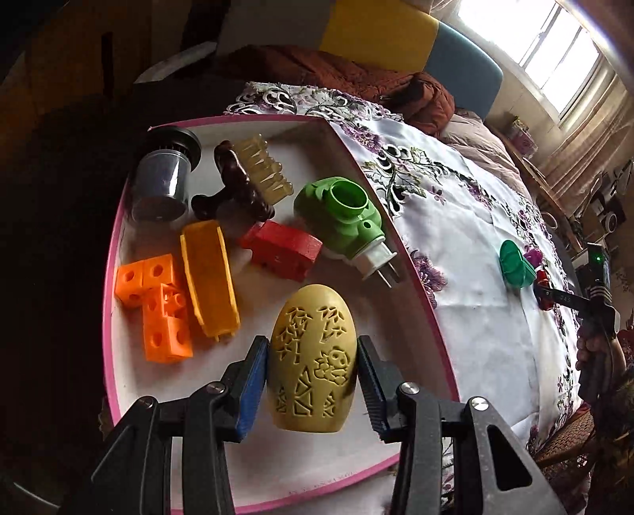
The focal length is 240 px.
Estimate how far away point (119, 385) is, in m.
0.087
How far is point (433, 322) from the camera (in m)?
0.141
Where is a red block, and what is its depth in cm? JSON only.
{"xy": [283, 250], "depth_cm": 14.0}
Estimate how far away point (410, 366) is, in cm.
15.2
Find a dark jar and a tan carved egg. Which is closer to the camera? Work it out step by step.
Dark jar: pixel (164, 178), depth: about 12.9 cm
Tan carved egg: pixel (310, 357), depth: about 9.6 cm
Compare the depths: 9.6 < 12.9
Closer: tan carved egg
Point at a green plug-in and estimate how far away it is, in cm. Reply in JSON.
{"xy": [345, 214], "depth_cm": 14.8}
